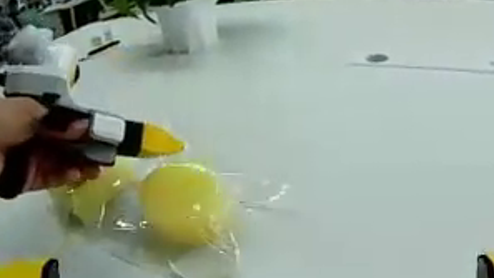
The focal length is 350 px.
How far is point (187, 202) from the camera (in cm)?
28.9
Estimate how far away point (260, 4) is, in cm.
120.6
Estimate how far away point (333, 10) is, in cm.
96.0
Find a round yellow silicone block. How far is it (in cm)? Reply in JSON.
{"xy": [187, 202], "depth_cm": 28.9}
